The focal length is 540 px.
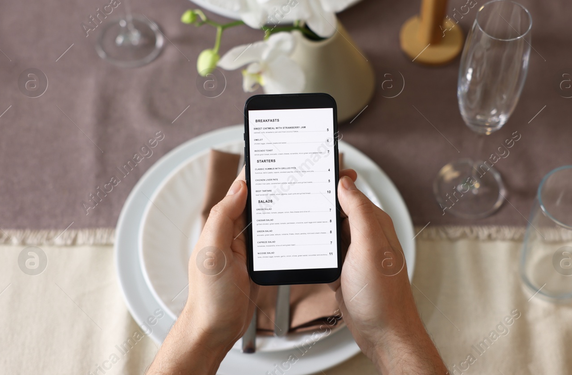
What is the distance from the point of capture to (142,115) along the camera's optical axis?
807 millimetres

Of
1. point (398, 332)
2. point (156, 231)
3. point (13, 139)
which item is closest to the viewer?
point (398, 332)

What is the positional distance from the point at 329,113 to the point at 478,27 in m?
0.21

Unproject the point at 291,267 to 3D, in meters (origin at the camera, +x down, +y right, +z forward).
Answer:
(0.08, 0.01, 0.57)

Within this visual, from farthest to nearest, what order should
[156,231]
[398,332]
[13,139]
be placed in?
[13,139]
[156,231]
[398,332]

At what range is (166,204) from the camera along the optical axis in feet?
2.23

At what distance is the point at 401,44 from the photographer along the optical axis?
2.72 feet

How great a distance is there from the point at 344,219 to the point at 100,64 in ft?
1.60

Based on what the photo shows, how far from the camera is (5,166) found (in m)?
0.78

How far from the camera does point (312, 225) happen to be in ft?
1.85

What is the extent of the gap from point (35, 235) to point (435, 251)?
20.8 inches

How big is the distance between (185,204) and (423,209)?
313 millimetres

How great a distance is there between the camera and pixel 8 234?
735mm

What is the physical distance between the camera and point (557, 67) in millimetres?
801

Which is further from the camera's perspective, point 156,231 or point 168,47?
point 168,47

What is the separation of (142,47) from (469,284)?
61 cm

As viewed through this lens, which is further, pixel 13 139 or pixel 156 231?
pixel 13 139

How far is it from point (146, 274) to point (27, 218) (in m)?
0.22

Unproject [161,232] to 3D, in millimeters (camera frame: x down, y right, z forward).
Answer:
(55, -153, 667)

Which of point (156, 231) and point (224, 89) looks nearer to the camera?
point (156, 231)

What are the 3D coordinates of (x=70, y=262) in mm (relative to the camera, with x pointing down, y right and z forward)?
(97, -281, 710)

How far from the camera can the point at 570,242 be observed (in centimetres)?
64

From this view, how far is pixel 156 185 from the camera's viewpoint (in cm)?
71
